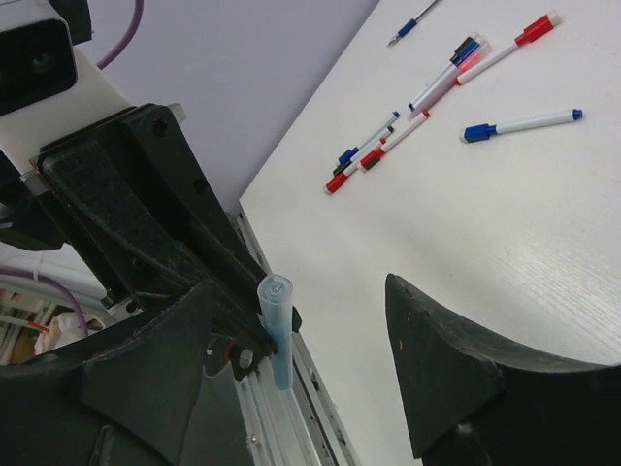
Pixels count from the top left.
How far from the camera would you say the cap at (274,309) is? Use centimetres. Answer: Estimated at 16.2 cm.
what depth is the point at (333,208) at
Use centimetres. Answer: 53.1 cm from the camera.
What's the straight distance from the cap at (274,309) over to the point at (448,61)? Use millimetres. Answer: approx 446 mm
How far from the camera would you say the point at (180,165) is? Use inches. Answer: Looks like 7.2 in.
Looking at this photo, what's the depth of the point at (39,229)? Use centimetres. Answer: 27.1 cm from the camera.
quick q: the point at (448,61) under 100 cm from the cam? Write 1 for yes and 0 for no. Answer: 1
